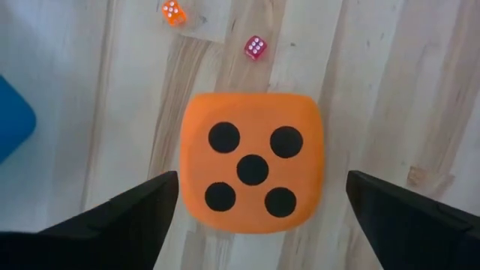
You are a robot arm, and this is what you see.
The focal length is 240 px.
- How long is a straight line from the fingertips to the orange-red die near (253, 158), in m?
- 0.020 metres
